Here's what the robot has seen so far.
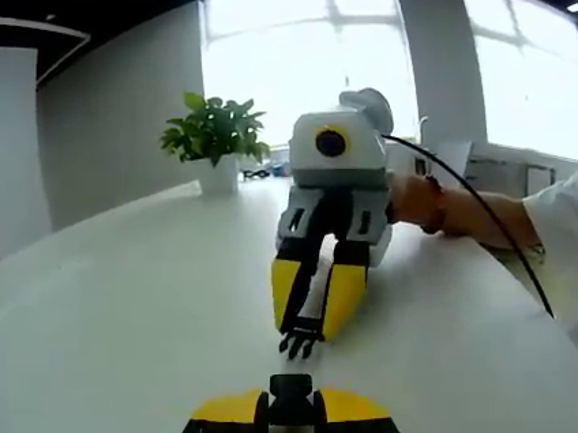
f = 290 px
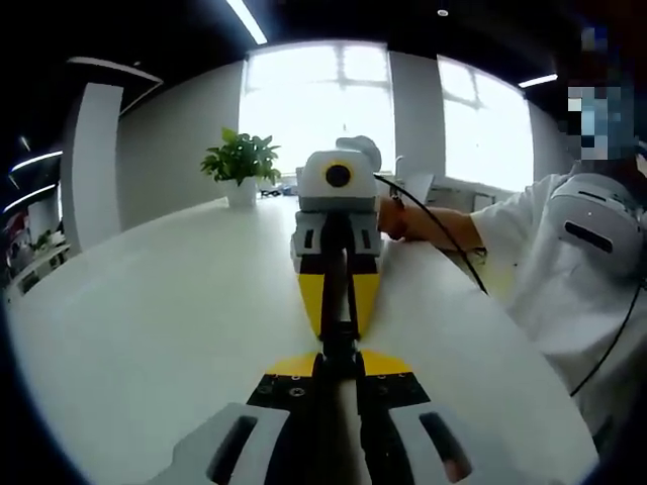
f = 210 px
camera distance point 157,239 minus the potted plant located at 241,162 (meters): -0.3
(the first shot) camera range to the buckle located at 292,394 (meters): 0.1
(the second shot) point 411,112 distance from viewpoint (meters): 1.8
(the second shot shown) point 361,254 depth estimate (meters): 0.2
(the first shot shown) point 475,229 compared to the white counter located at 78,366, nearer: white counter located at 78,366
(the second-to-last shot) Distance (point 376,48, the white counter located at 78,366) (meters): 2.4
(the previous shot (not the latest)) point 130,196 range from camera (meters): 2.5
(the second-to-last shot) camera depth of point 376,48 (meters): 1.9
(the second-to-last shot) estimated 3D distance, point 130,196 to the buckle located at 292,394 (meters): 2.8
